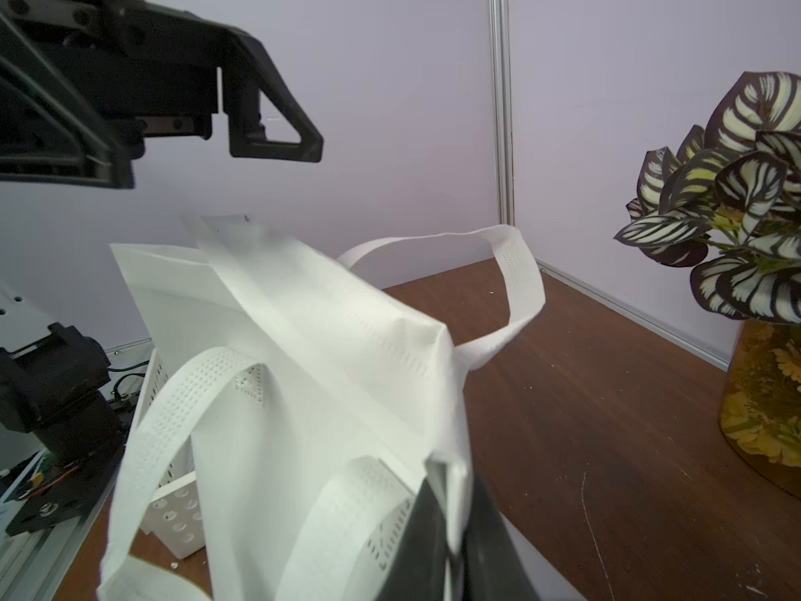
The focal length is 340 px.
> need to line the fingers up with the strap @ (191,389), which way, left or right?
left
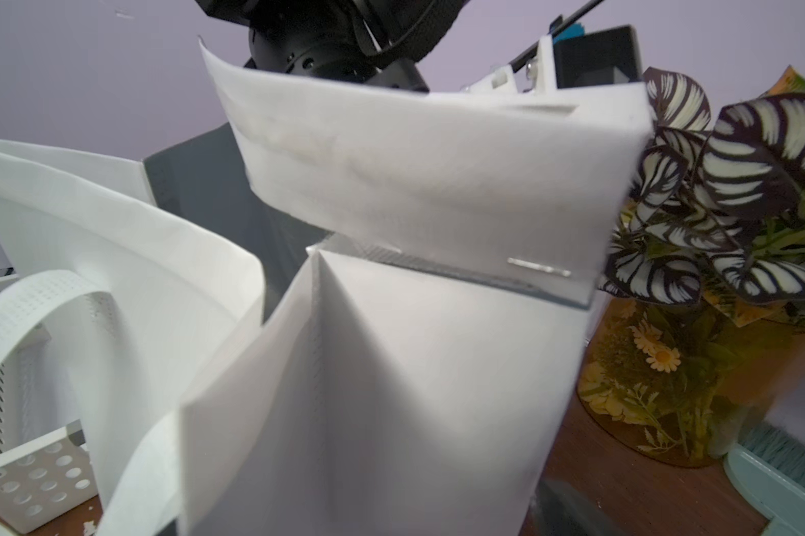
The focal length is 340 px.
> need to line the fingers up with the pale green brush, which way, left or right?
right
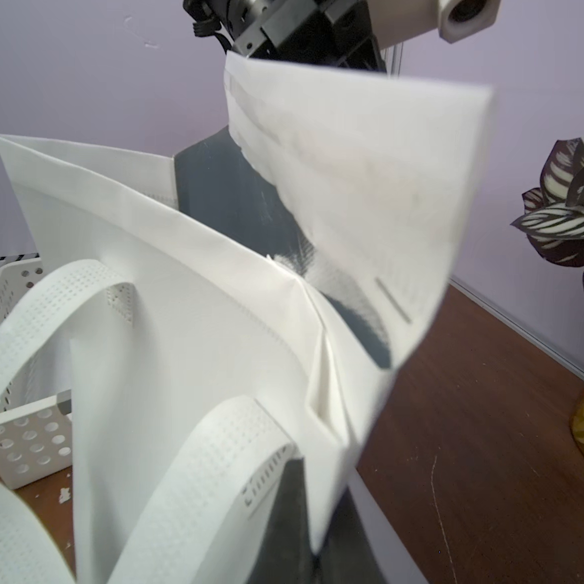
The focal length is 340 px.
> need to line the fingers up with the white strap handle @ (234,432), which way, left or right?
left
